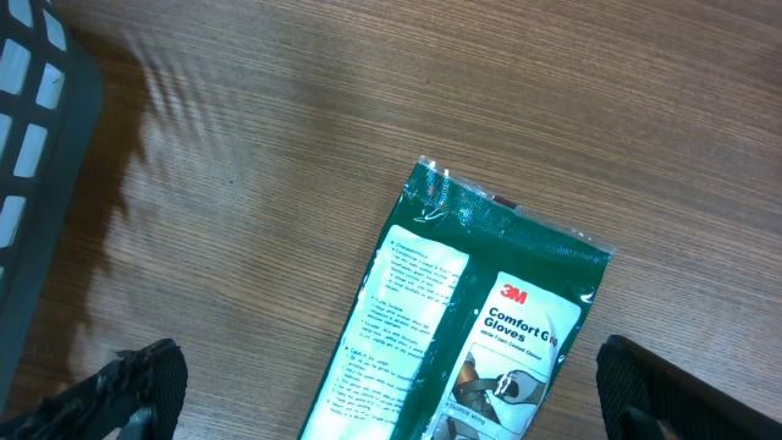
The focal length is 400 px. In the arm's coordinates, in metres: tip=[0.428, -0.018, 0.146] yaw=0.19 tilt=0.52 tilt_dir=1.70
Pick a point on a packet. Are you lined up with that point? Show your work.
Packet: at (482, 281)
Going straight down, the gripper lands at: (381, 291)
Gap right in the image ≈ 0.061 m
Gap up in the image ≈ 0.007 m
Image right, in the arm's axes = (cos(yaw), sin(yaw)) = (cos(0.19), sin(0.19)) = (0.982, 0.189)
Image up, in the arm's axes = (-sin(yaw), cos(yaw)) = (-0.189, 0.982)
Move = gap right × image right + gap up × image up = 0.061 × (0.982, 0.189) + 0.007 × (-0.189, 0.982) = (0.059, 0.018) m
New position = tip + move = (0.428, -0.018) + (0.059, 0.018) = (0.487, 0.000) m
Distance to move = √(0.059² + 0.018²) = 0.062 m
Lined up (within 0.02 m)? 0.062 ≥ 0.02, so no
